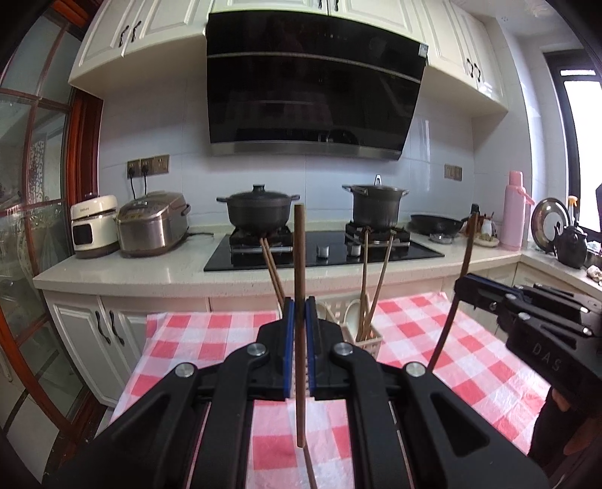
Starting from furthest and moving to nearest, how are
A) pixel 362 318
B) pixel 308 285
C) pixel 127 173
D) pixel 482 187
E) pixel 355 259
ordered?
pixel 482 187, pixel 127 173, pixel 355 259, pixel 308 285, pixel 362 318

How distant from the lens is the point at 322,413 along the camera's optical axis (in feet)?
0.95

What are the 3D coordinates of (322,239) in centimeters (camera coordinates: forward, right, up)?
(93.5, 8.8, 3.3)

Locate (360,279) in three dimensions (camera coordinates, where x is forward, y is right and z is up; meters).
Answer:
(0.598, 0.158, -0.084)

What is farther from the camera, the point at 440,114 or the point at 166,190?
the point at 440,114

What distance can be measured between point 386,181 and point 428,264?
66.8 cm

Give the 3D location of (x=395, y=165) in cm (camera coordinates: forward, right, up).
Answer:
(116.0, 52.9, 45.8)

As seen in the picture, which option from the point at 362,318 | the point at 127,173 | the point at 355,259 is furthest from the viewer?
the point at 127,173

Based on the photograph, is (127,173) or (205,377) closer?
(205,377)

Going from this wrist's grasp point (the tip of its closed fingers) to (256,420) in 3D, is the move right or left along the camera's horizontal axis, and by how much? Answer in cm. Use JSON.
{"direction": "left", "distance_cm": 6.5}

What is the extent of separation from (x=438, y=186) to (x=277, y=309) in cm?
124.8

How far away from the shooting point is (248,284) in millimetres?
550

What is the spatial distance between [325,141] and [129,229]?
34.32 inches

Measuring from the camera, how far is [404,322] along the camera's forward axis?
0.52m

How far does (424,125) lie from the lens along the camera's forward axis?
1120mm

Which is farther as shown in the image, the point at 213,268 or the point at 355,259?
the point at 355,259

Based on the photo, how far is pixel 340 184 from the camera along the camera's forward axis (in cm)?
113.9

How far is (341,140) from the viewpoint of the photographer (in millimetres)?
962

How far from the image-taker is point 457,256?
0.73m

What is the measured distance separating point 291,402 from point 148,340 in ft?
1.25

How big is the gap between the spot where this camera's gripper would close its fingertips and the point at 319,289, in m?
0.46

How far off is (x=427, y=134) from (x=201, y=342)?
150.5 centimetres

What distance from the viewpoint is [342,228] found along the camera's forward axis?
1.14 m

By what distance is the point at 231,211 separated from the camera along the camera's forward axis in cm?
77.0

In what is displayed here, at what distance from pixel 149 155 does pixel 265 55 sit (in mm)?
737

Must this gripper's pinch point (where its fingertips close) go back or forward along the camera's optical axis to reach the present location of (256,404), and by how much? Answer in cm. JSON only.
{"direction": "forward", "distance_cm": 17.2}

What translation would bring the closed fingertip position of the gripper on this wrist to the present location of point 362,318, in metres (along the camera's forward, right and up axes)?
(0.228, 0.101, -0.081)
